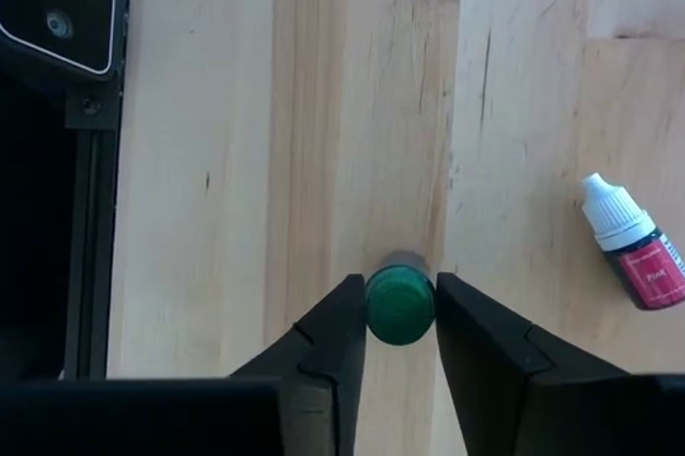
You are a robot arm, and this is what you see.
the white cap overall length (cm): 2.5
